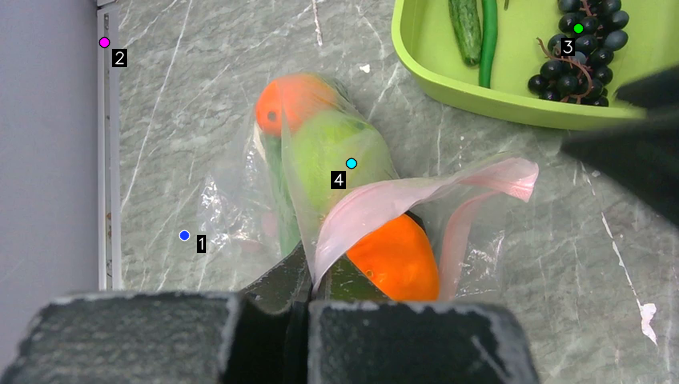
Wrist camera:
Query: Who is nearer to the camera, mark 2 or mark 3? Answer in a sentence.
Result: Measured from the camera, the closer of mark 2 and mark 3 is mark 3.
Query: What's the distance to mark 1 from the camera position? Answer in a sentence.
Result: The scene depth at mark 1 is 39 centimeters.
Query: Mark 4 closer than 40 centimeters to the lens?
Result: yep
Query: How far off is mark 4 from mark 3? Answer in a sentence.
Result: Measured in 3D, the distance from mark 3 to mark 4 is 28 centimeters.
